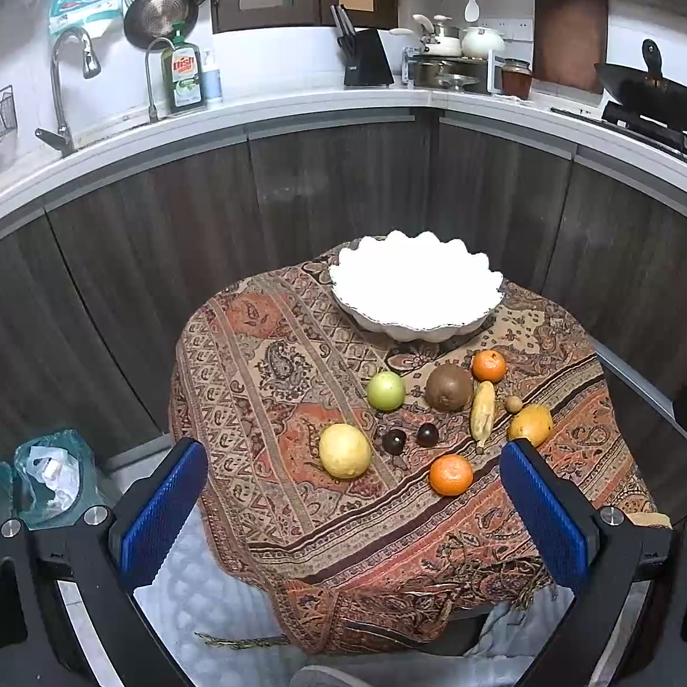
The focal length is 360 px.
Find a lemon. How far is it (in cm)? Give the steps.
Location: (345, 450)
Endpoints: (345, 422), (345, 480)
Span in the image = 480 − 422 = 58 px
Actual span ≈ 6.1 cm
Depth = focal length × actual span ÷ span in the image = 360 × 6.1 ÷ 58 = 37.9 cm
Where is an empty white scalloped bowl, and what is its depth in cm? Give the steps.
Location: (416, 294)
Endpoints: (331, 277), (501, 283)
Span in the image = √((501 − 331)² + (283 − 277)²) = 170 px
Actual span ≈ 28.3 cm
Depth = focal length × actual span ÷ span in the image = 360 × 28.3 ÷ 170 = 59.9 cm
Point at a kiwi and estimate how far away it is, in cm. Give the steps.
Location: (449, 388)
Endpoints: (449, 363), (449, 412)
Span in the image = 412 − 363 = 49 px
Actual span ≈ 6.1 cm
Depth = focal length × actual span ÷ span in the image = 360 × 6.1 ÷ 49 = 44.8 cm
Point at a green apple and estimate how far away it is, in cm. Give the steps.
Location: (385, 390)
Endpoints: (385, 370), (385, 412)
Span in the image = 412 − 370 = 42 px
Actual span ≈ 5.3 cm
Depth = focal length × actual span ÷ span in the image = 360 × 5.3 ÷ 42 = 45.4 cm
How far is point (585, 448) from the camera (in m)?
0.36
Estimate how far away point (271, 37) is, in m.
0.83
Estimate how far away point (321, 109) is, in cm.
58.0
